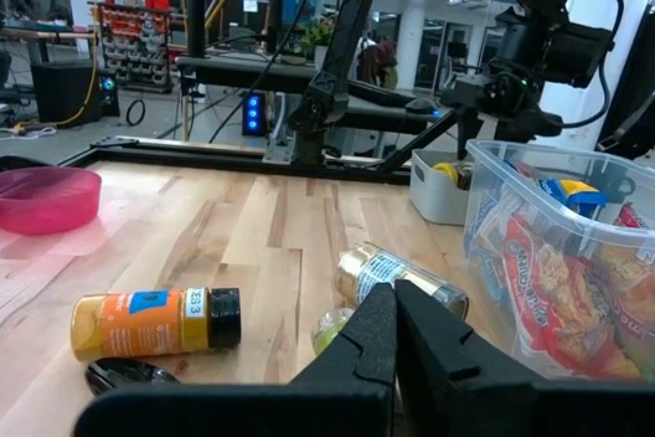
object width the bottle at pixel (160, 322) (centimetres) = 4.5
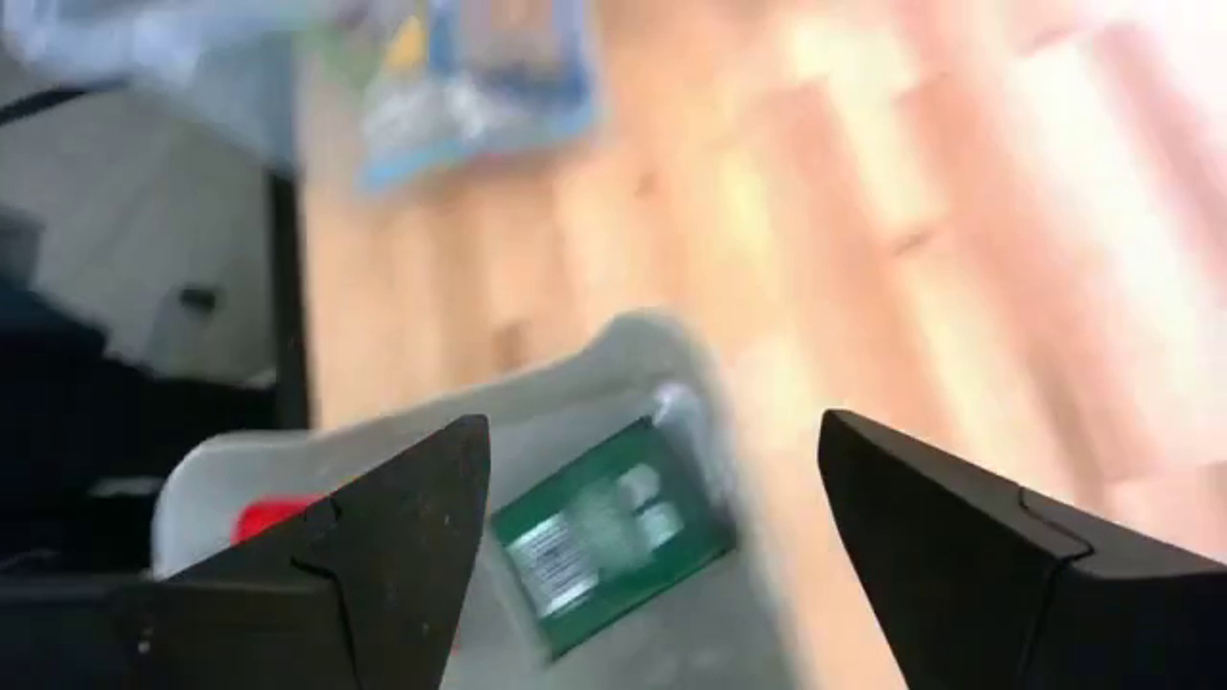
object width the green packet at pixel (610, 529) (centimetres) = 7.6
